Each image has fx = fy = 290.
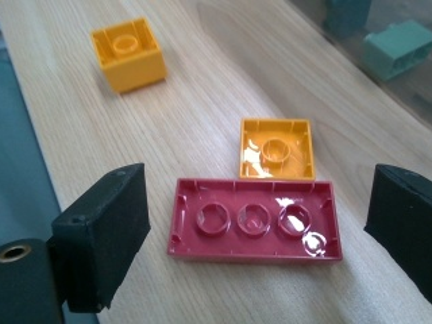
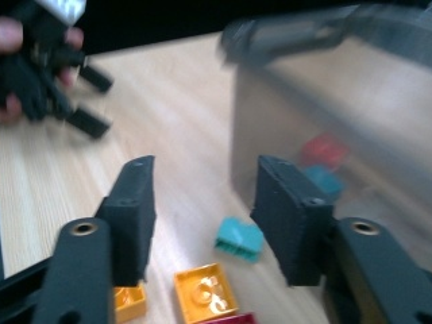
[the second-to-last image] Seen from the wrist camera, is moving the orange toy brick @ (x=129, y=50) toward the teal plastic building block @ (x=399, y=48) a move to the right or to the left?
right
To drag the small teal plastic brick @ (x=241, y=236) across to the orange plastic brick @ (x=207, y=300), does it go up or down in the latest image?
down
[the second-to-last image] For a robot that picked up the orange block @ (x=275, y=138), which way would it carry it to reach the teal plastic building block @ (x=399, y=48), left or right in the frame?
right
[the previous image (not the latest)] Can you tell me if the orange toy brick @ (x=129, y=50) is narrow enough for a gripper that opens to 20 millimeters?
nope
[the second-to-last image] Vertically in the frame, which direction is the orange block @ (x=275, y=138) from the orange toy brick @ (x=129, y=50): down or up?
down
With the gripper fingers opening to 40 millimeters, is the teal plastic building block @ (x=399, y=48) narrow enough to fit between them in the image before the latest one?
yep
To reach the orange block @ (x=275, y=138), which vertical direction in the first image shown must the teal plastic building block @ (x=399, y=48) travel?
down
